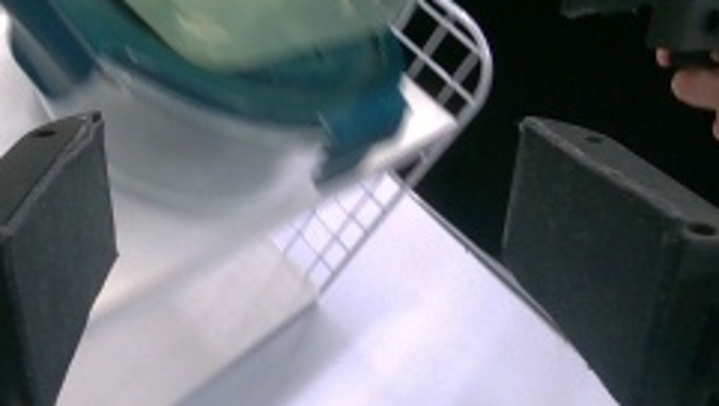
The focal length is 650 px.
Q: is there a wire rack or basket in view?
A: Yes, part of a wire rack is visible.
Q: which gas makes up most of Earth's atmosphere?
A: Nitrogen
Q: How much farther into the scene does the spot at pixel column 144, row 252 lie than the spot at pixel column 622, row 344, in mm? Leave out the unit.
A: 124
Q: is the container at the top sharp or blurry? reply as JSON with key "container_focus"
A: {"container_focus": "blurry"}
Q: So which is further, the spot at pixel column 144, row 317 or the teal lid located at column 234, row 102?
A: spot at pixel column 144, row 317
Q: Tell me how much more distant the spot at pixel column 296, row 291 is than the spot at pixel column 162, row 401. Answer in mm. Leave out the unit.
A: 118
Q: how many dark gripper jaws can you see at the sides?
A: Two jaws
